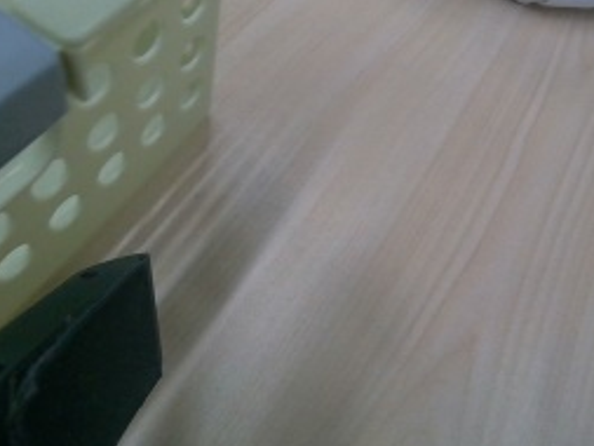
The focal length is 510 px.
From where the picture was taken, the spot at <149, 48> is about 0.109 m away.
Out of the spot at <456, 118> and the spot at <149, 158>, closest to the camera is the spot at <149, 158>.
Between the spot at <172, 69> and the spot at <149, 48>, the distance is 0.014 m.
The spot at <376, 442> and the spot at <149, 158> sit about 0.097 m from each other.
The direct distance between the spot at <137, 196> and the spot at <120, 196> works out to 0.010 m.
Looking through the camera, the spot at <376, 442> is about 0.130 m away.
